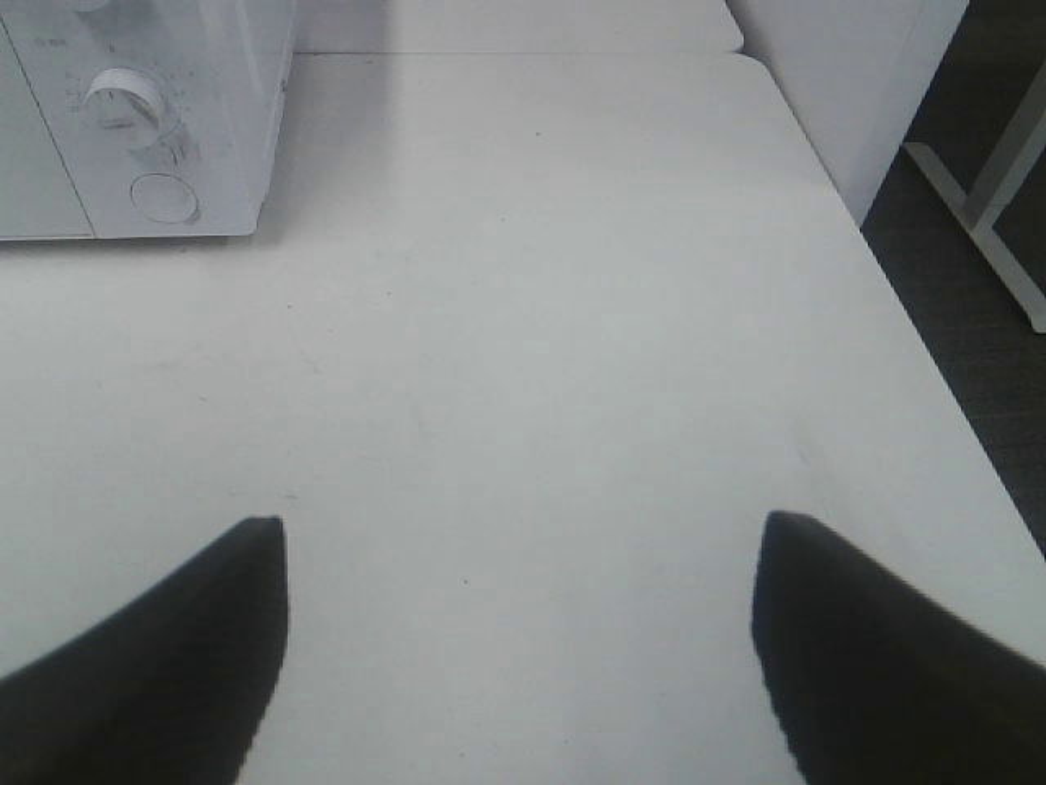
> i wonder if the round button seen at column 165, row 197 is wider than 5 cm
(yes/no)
no
